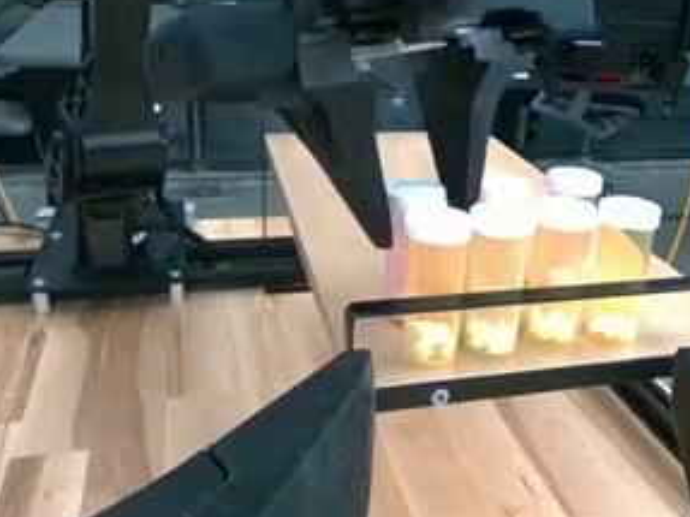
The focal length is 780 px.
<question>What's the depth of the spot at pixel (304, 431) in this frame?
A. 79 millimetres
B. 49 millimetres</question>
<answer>A</answer>
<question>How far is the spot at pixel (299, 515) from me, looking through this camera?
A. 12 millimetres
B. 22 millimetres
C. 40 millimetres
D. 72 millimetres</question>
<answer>D</answer>
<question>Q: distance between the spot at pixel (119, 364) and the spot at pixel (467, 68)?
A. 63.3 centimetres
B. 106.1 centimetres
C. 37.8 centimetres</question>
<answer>C</answer>
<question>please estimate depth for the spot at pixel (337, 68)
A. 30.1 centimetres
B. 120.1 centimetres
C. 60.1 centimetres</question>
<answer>A</answer>
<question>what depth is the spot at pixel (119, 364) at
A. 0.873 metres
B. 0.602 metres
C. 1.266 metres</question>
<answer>B</answer>
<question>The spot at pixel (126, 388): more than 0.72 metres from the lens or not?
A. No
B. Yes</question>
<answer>A</answer>
